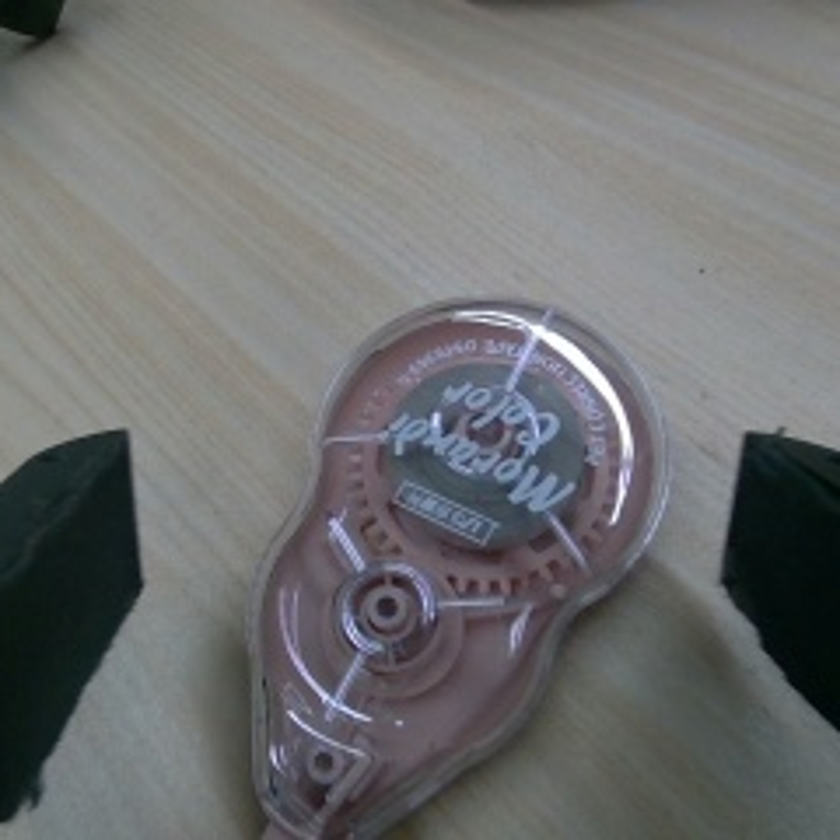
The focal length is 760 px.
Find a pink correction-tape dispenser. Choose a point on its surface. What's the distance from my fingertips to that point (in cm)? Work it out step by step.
Where the fingertips would meet: at (426, 463), depth ≈ 11.2 cm
Pink correction-tape dispenser: at (449, 568), depth ≈ 10.4 cm
Ahead = object depth - fingertip depth = 10.4 - 11.2 = -0.8 cm
Right of the fingertips ≈ 0.3 cm
Down from the fingertips ≈ 1.4 cm
Total distance = √(ahead² + right² + down²) = √((-0.8)² + 0.3² + 1.4²) = 1.6 cm
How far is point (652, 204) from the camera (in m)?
0.144
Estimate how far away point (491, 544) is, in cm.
10.5
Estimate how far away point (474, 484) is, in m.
0.108
